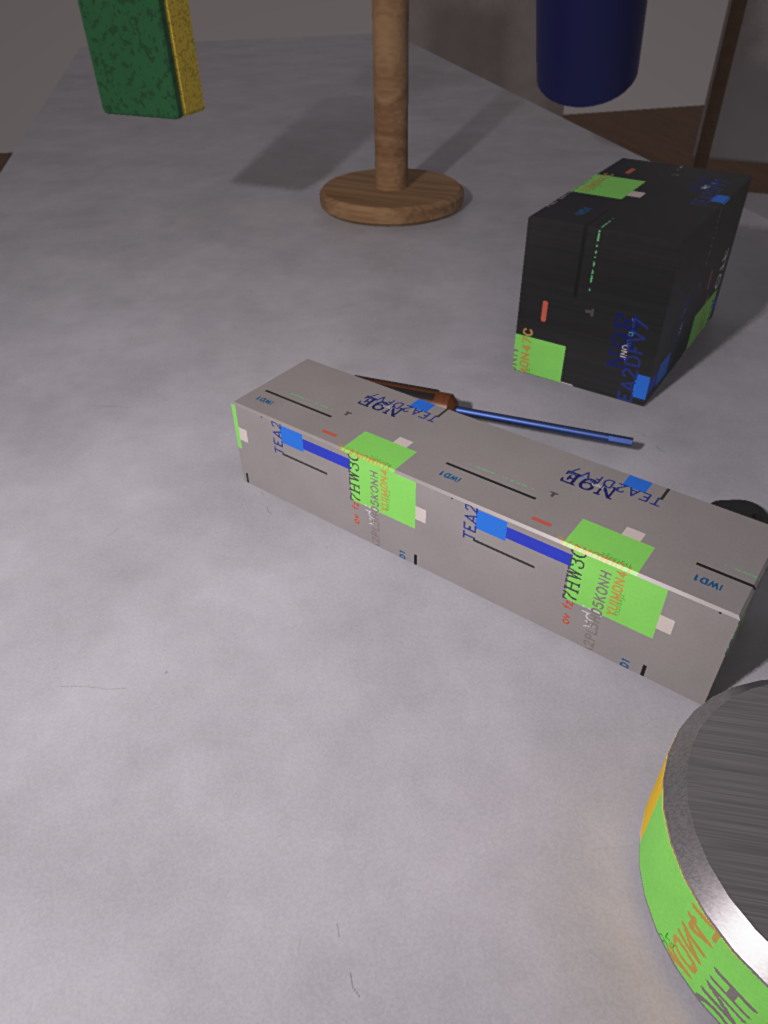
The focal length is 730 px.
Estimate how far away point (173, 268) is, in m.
0.50
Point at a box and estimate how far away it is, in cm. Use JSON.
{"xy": [512, 520], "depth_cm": 22.6}
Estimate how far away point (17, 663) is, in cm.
23.4
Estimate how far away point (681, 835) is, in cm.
15.4
